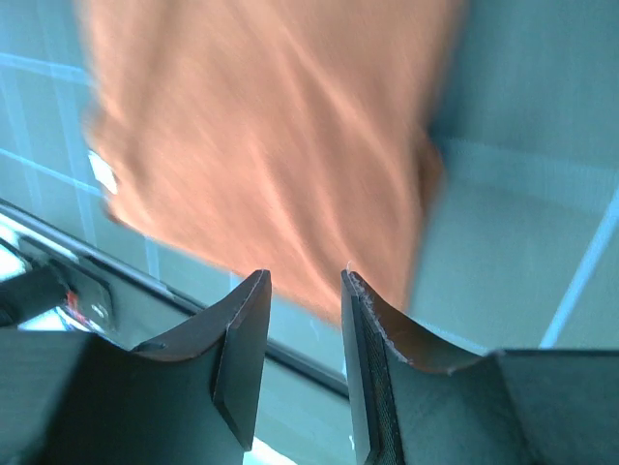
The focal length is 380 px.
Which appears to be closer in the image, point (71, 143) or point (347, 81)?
point (347, 81)

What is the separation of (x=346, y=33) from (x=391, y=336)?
169 mm

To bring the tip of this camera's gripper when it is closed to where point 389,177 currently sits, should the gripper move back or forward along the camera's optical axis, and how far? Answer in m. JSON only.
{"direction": "forward", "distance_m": 0.061}

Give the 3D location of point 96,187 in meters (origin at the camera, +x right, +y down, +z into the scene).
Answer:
(-0.219, -0.045, 0.383)

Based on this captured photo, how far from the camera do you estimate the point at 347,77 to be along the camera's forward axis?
0.20m

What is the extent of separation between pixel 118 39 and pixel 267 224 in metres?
0.18

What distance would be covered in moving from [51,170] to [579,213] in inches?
19.04

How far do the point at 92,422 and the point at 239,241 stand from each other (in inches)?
10.48

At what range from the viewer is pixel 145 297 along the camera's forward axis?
15.81 inches

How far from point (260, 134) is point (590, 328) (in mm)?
215

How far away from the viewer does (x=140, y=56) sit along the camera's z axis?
278 millimetres

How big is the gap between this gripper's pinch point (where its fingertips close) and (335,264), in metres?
0.11

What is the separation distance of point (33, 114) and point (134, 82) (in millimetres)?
197

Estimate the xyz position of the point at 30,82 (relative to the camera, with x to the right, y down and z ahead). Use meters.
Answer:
(-0.285, -0.151, 0.380)

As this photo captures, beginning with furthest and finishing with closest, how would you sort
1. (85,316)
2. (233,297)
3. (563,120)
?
(85,316)
(563,120)
(233,297)

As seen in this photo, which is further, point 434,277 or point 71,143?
point 71,143

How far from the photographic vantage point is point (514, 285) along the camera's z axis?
20.3 centimetres

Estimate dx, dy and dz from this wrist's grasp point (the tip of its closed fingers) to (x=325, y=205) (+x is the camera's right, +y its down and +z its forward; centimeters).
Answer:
(1.2, -3.5, 9.3)

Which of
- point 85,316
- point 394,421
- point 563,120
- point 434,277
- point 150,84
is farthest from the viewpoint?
point 85,316

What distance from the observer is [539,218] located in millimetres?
185

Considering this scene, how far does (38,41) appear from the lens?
350mm

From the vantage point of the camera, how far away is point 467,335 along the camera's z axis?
8.96 inches

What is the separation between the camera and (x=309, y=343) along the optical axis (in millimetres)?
301

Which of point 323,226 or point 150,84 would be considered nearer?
point 323,226

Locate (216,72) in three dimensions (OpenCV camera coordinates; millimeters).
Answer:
(-62, -105, 247)

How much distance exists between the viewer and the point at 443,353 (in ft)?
0.13

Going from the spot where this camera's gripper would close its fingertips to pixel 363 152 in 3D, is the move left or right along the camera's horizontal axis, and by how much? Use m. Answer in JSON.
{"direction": "right", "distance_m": 0.032}
